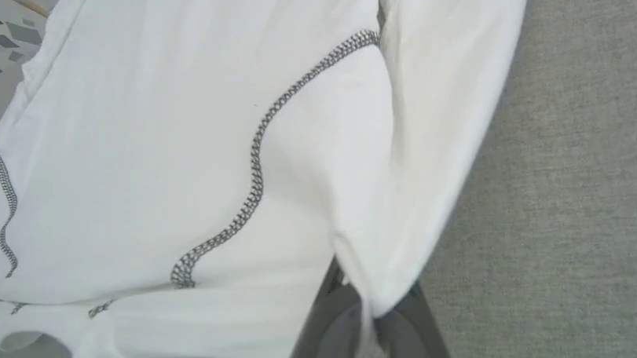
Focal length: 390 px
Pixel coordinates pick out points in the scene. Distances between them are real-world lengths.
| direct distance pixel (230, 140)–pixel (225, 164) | 14 mm |
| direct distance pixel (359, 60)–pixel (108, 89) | 228 mm |
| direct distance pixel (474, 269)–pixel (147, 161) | 211 mm |
